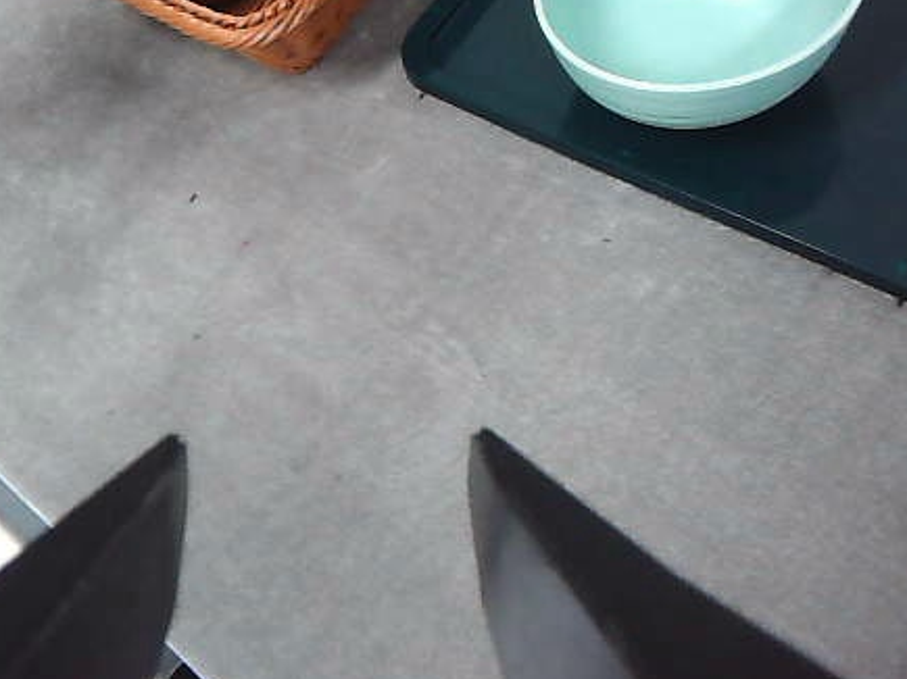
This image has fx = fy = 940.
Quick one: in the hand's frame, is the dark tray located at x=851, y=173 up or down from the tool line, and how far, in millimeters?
The gripper's vertical error to the dark tray located at x=851, y=173, expressed in its own frame, is 34 mm down.

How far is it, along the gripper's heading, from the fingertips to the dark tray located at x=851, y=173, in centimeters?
The dark tray located at x=851, y=173 lies ahead of the gripper tips, along the gripper axis, by 23.6 cm.

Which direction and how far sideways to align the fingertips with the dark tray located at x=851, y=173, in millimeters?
With respect to the gripper tips, the lateral displacement of the dark tray located at x=851, y=173 is 198 mm to the right.

